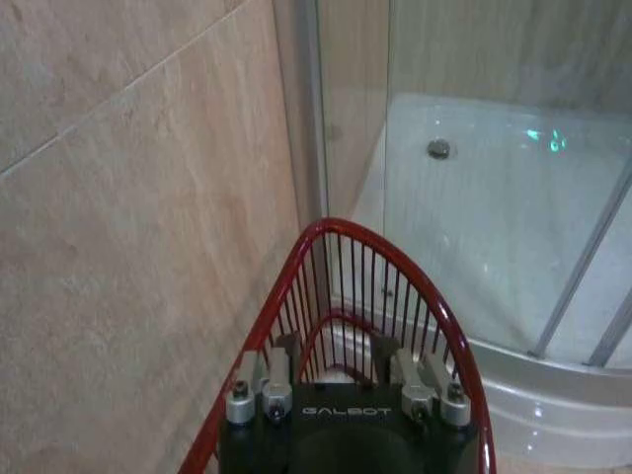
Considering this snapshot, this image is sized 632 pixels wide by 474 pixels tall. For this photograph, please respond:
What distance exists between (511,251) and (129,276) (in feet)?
1.484

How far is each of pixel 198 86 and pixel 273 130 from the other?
0.131 m

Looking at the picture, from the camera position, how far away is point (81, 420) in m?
0.225

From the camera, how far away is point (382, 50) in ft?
1.241

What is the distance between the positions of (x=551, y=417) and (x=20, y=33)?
0.724 m

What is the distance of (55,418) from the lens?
208mm

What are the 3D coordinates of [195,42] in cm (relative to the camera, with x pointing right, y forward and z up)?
(-10.2, 26.5, 12.2)

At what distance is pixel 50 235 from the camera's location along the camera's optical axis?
0.619 ft

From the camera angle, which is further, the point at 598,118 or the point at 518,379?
the point at 518,379

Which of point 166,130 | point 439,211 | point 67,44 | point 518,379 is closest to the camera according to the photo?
point 67,44

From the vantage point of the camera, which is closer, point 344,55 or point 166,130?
point 166,130

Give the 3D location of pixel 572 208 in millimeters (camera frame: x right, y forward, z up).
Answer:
(301, 384, 29)

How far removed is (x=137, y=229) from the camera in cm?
24.3

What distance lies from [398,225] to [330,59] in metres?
0.205

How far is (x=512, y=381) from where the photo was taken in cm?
54.7

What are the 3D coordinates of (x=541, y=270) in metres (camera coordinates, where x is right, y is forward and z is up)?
(0.301, 0.438, -0.029)

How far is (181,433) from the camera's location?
0.325 m

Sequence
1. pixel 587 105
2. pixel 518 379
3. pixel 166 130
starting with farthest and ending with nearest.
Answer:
1. pixel 518 379
2. pixel 587 105
3. pixel 166 130

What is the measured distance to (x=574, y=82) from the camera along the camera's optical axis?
330 millimetres

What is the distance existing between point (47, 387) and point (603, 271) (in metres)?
0.575

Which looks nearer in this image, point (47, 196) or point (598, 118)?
point (47, 196)

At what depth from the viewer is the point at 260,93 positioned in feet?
1.190

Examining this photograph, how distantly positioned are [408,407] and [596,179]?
37.4cm
